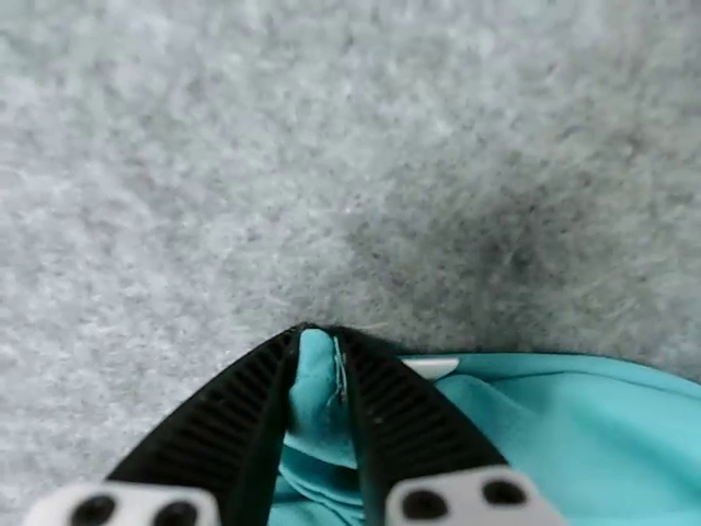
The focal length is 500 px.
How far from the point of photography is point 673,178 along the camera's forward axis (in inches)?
4.25

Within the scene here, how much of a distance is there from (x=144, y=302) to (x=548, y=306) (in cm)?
10.3

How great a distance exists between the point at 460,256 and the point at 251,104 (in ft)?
0.20

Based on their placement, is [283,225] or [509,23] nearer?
[509,23]

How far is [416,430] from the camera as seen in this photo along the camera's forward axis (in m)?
0.09

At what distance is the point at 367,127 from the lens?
105 millimetres

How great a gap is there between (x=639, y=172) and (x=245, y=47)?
87 mm

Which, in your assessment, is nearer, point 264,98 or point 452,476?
point 452,476

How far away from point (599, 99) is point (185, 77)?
0.08 metres

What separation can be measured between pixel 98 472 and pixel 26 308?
0.06 meters

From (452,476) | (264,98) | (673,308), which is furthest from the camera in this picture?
(673,308)

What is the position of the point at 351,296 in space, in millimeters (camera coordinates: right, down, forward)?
(3, 10, 126)

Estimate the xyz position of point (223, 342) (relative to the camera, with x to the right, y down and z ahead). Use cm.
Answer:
(-3.1, 2.3, 13.4)

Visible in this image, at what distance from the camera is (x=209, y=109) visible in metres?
0.10

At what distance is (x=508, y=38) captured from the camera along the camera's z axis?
3.78 inches

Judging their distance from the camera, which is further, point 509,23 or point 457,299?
point 457,299

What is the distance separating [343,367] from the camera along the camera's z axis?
120 mm

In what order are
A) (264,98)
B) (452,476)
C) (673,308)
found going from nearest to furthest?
(452,476) → (264,98) → (673,308)

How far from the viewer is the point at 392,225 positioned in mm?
116

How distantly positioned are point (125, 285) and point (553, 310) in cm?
10.9

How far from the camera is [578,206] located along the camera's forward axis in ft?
0.37

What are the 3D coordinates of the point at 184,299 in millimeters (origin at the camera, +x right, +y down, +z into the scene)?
(-39, 11, 128)

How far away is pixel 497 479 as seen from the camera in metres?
0.08
